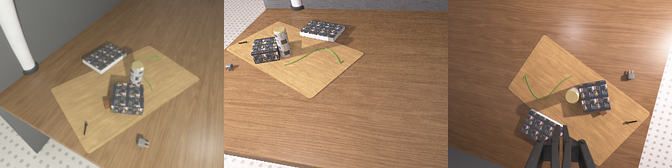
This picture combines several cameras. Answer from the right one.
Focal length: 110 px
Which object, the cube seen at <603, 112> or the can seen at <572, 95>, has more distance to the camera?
The cube.
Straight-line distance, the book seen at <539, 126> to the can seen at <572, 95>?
Around 10.5 in.
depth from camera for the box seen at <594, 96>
Around 17.8 in.
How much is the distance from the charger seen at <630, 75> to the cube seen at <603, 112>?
Around 7.8 in.
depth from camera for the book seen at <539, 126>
Around 21.3 in.
